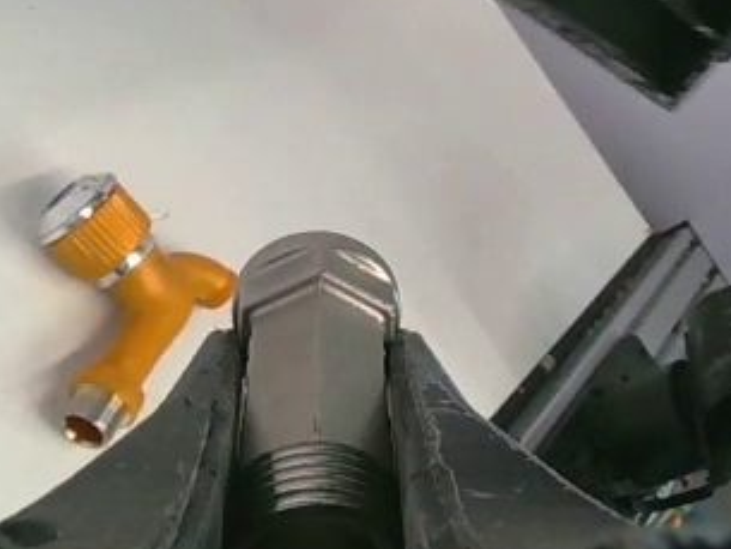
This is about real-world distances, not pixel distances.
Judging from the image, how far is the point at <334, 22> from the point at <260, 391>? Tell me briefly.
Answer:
About 19.6 inches apart.
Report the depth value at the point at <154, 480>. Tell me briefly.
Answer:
Roughly 3.5 inches.
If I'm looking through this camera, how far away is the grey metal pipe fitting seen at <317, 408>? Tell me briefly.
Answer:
About 4.4 inches from the camera.
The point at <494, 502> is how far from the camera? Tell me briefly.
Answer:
Around 3.3 inches.
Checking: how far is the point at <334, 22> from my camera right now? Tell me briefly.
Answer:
Depth: 23.1 inches.
